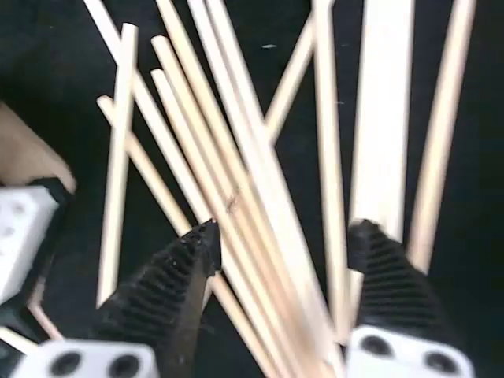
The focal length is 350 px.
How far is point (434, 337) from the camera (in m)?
0.078
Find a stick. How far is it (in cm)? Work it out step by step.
Pixel: (438, 143)
Edge pixels: (427, 132), (451, 137)
Size in the image = √((451 - 427)² + (137 - 132)²) = 25 px
True size ≈ 1.1 cm
Distance from the camera = focal length · true size / size in the image = 350 · 1.1 / 25 = 15.4 cm
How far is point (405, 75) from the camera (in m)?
0.149
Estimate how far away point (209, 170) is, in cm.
15.4
